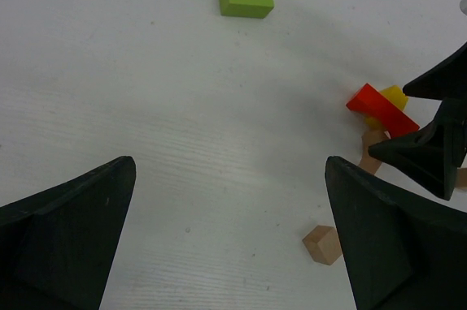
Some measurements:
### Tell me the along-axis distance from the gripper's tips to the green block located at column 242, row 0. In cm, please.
21.1

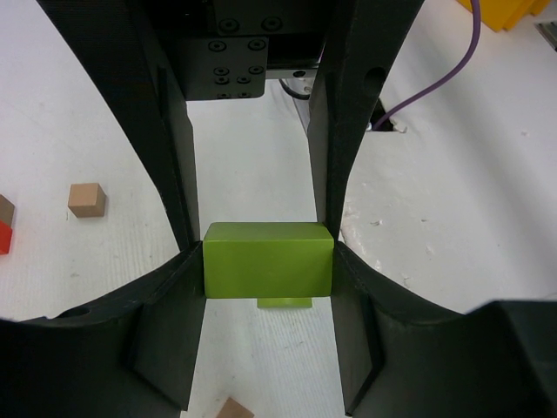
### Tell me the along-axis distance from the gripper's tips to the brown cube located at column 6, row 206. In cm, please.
14.4

